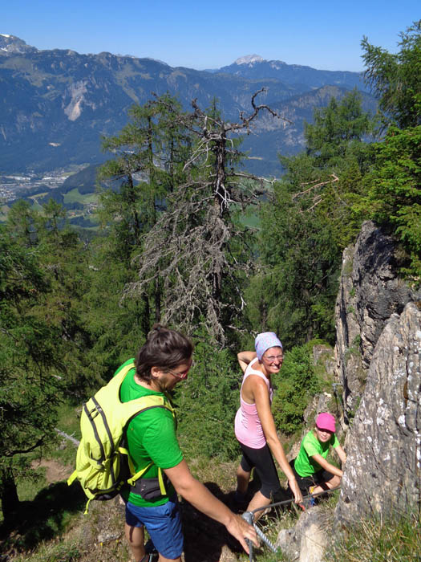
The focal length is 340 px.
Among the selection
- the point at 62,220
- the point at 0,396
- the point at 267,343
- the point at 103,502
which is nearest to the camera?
the point at 267,343

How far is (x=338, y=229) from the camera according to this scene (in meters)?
13.3

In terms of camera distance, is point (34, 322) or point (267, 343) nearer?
point (267, 343)

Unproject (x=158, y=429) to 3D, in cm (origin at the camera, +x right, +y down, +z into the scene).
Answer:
(-33, 95, 217)

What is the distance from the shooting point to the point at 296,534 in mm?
2938

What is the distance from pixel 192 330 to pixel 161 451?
7.69 m

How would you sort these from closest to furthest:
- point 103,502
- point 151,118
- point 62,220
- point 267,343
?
1. point 267,343
2. point 103,502
3. point 151,118
4. point 62,220

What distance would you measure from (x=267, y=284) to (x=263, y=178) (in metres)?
9.08

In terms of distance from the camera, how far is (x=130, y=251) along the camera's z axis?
49.4 feet

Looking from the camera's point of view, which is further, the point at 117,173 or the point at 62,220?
the point at 62,220

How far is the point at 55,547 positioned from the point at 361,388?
5.38 metres

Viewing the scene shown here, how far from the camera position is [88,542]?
4207 millimetres

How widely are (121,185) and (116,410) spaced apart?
1323cm

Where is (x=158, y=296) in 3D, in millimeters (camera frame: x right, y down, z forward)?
(-2242, 673, 14625)

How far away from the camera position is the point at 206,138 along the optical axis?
344 inches

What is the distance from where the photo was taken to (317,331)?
59.8 ft

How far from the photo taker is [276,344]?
126 inches

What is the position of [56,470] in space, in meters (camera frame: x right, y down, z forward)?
(-6.28, 7.73, 13.86)

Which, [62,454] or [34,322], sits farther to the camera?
[62,454]

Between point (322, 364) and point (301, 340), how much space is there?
9.73 metres

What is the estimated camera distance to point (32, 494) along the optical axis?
12180 mm

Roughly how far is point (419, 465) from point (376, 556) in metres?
0.62

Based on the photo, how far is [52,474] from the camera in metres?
13.6
